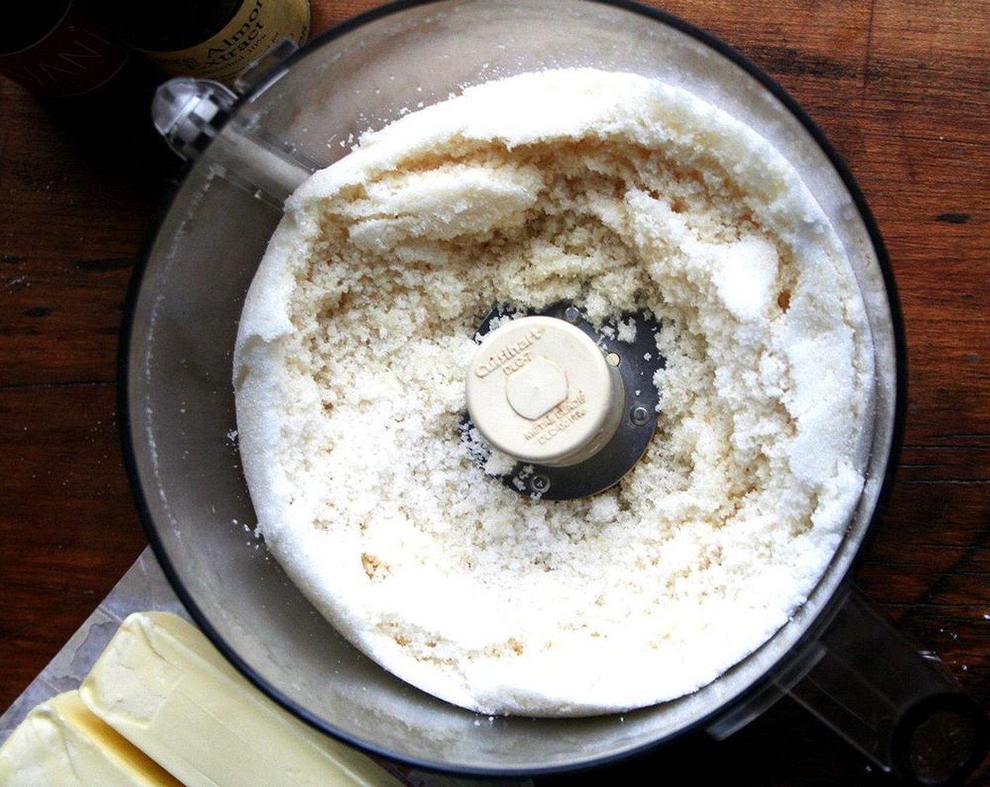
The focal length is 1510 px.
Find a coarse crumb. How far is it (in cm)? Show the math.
Location: (536, 247)
Edge pixels: (467, 703), (645, 79)
Apparent size = √((645 - 467)² + (703 - 79)²) = 649 px
Real size ≈ 19.2 cm
Depth = focal length × real size / apparent size = 1510 × 19.2 / 649 = 44.7 cm
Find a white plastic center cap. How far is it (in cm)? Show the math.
Location: (543, 392)
Edge pixels: (475, 353), (612, 433)
Apparent size = √((612 - 475)² + (433 - 353)²) = 159 px
Real size ≈ 4.6 cm
Depth = focal length × real size / apparent size = 1510 × 4.6 / 159 = 43.7 cm
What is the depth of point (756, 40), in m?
0.461
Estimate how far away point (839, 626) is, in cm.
40.1
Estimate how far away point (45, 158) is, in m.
0.489
